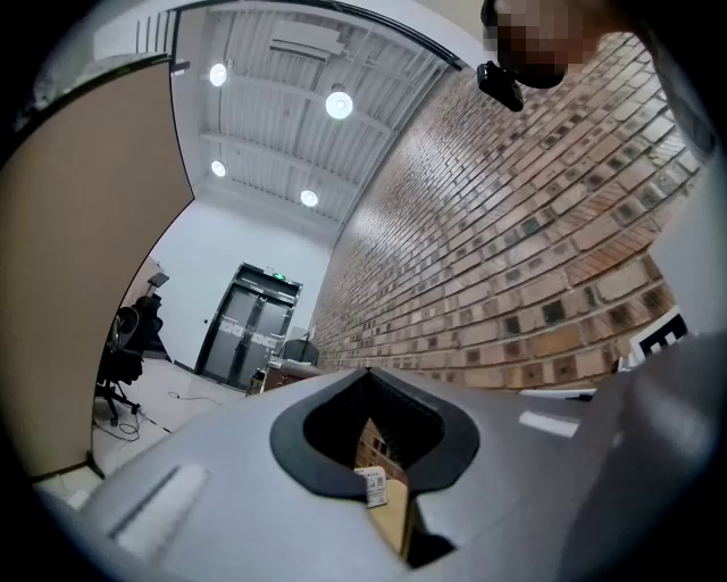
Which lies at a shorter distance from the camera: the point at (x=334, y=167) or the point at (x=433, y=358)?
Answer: the point at (x=433, y=358)
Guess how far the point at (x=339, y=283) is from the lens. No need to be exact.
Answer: 8 feet
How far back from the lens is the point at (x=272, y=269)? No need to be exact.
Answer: 13 feet
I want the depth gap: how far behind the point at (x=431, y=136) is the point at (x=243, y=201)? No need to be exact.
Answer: 10 feet
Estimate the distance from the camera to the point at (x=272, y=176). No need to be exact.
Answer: 13 feet
